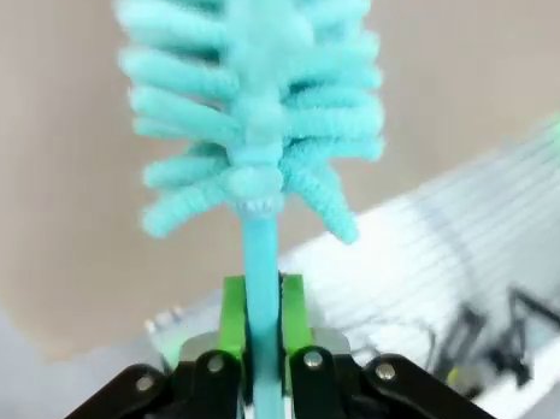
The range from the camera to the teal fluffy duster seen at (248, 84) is 3.7in.
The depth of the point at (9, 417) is 54.4in.
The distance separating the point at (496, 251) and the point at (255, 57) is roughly 30.2in.
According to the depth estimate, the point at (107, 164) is 15.1in from the camera.
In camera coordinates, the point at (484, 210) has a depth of 27.4in.
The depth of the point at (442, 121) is 18.2in.
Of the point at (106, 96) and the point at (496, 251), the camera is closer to the point at (106, 96).
